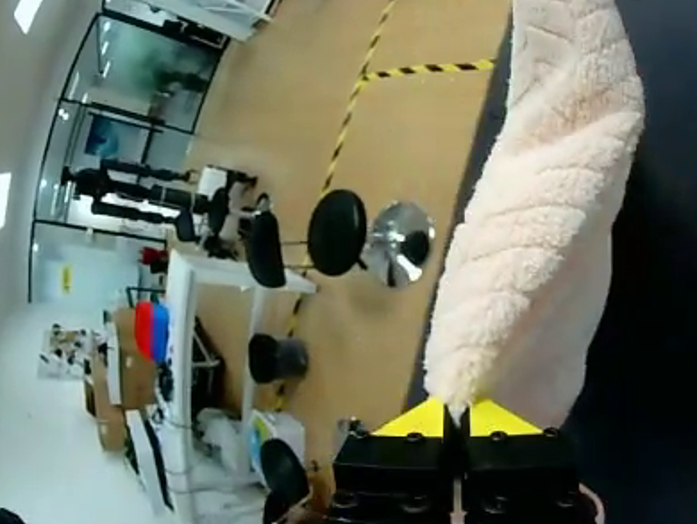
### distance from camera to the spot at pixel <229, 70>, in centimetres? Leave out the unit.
372.8

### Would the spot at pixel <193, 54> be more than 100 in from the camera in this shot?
Yes

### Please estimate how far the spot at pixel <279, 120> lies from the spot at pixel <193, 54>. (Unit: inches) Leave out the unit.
102.6

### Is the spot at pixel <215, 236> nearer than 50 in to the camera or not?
No

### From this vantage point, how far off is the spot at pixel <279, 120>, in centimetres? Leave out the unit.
252.3

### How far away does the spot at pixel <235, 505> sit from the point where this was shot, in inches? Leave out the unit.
79.2

